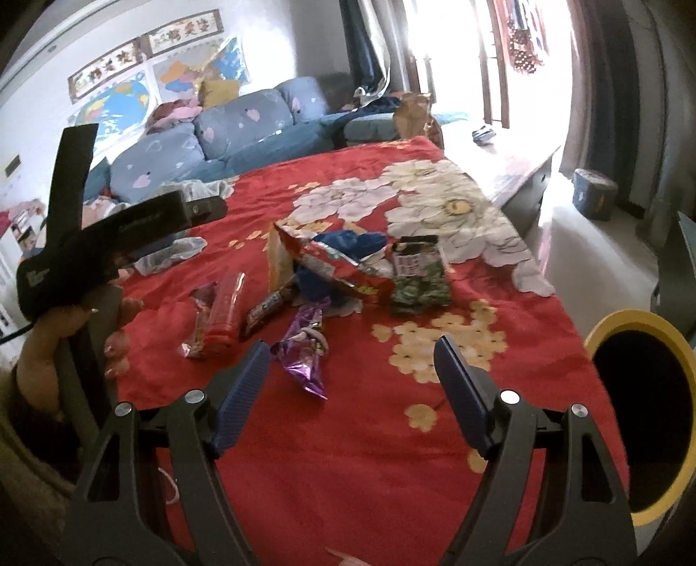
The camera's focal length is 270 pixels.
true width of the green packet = 45 millimetres.
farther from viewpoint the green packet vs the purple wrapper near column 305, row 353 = The green packet.
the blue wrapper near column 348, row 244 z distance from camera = 231 millimetres.
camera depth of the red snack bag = 212 millimetres.
